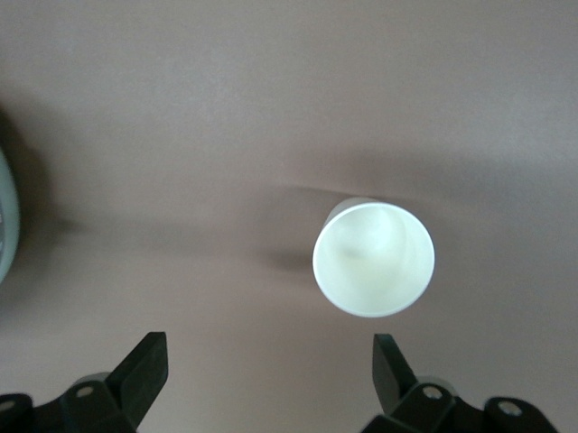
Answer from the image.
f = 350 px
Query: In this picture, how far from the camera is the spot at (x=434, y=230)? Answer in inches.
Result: ~11.9 inches
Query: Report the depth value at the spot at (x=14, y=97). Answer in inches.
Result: ~11.4 inches
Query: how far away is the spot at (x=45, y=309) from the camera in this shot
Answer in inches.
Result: ~13.3 inches
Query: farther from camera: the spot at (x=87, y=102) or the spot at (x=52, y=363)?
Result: the spot at (x=52, y=363)
